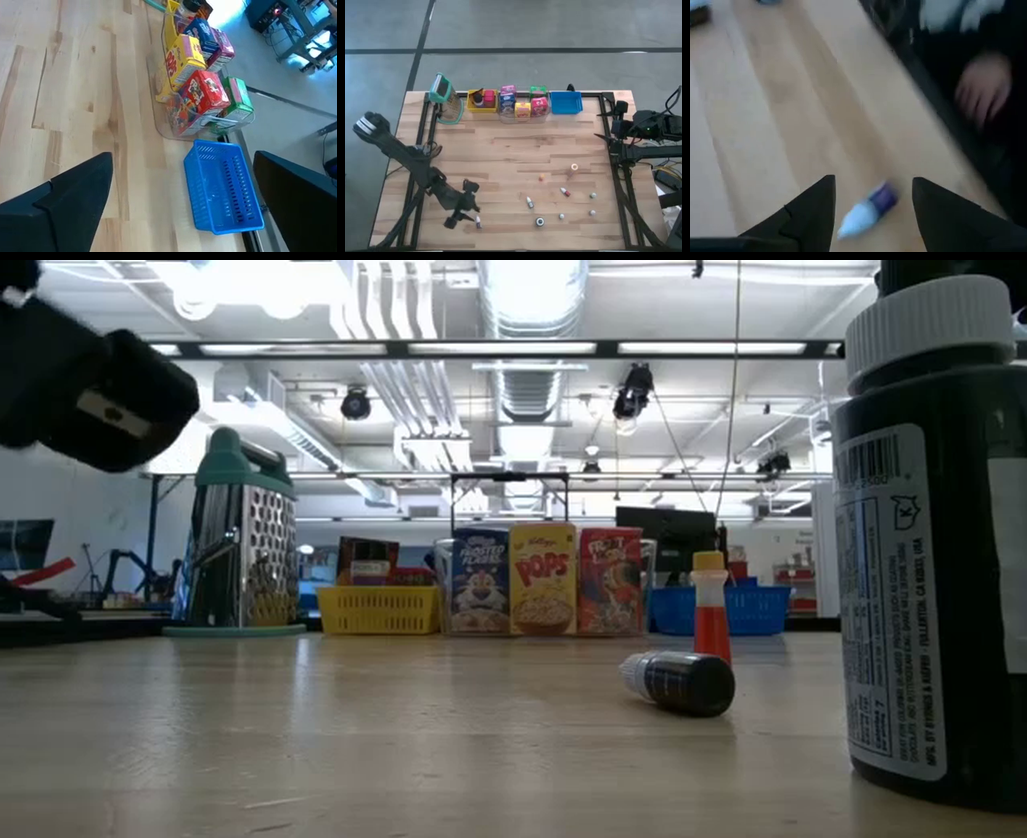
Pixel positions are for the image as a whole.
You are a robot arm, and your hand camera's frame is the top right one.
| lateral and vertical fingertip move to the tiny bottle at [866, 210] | left: 0 centimeters, then down: 4 centimeters |
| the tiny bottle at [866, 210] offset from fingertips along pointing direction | 5 centimeters |
